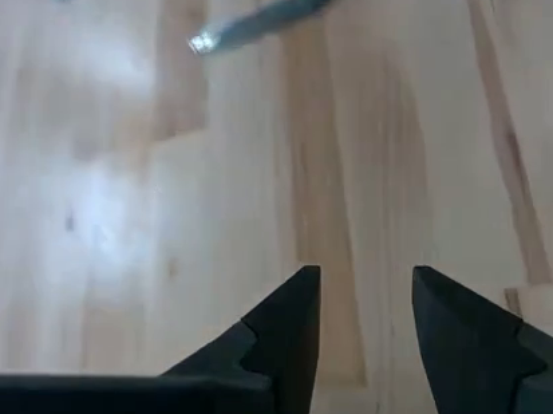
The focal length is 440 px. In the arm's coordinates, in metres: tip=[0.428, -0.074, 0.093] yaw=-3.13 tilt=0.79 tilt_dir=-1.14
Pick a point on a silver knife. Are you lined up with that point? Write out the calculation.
Silver knife: at (218, 36)
Where the gripper would land if it went straight down: (438, 317)
Error right in the picture ≈ -0.130 m
Error up in the picture ≈ 0.193 m
Picture right, in the arm's axes = (cos(yaw), sin(yaw)) = (cos(-3.13), sin(-3.13)) = (-1.000, -0.012)
Picture up, in the arm's axes = (-sin(yaw), cos(yaw)) = (0.012, -1.000)
Move = error right · picture right + error up · picture up = -0.130 · (-1.000, -0.012) + 0.193 · (0.012, -1.000) = (0.132, -0.191) m
New position = tip + move = (0.428, -0.074) + (0.132, -0.191) = (0.560, -0.265) m
Length of the move = √(0.132² + (-0.191)²) = 0.232 m
Lined up (within 0.02 m)? 0.232 ≥ 0.02, so no
